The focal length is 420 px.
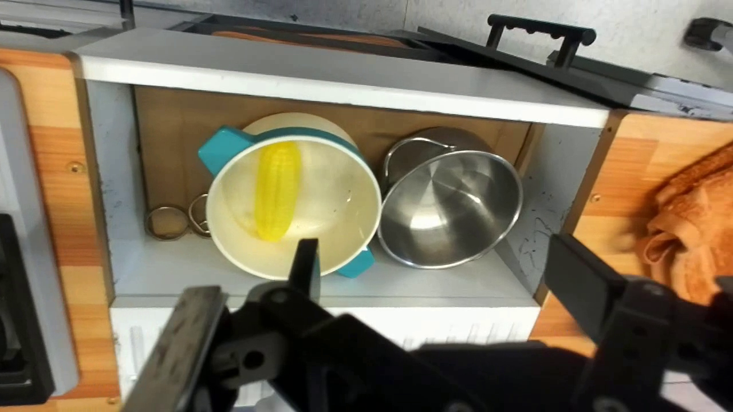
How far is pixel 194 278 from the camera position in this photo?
1.017ft

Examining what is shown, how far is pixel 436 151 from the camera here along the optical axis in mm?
316

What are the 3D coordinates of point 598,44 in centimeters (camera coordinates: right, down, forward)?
(46.9, -32.7, 84.7)

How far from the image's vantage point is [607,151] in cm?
28.6

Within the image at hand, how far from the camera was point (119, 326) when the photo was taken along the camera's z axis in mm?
288

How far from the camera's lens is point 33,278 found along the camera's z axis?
0.243 m

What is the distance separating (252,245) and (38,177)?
143 millimetres

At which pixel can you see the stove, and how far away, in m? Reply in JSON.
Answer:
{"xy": [36, 246], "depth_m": 0.239}

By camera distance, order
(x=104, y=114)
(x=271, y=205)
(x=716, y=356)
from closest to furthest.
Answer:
(x=716, y=356) → (x=104, y=114) → (x=271, y=205)

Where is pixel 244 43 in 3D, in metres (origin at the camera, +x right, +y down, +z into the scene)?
(-0.097, -0.131, 0.338)

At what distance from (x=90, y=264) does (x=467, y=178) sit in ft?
0.938

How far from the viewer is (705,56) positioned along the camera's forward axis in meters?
0.900

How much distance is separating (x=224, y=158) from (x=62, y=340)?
0.517 ft

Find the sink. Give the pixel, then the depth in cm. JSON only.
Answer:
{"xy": [343, 94], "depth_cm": 25.3}

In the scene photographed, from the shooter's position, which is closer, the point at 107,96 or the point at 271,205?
the point at 107,96

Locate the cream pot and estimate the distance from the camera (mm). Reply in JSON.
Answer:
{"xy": [335, 208], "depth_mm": 368}

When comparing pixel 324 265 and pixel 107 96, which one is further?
pixel 324 265

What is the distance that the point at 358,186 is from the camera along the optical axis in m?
0.340

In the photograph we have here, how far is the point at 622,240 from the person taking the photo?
324 mm

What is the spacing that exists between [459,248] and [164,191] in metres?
0.257
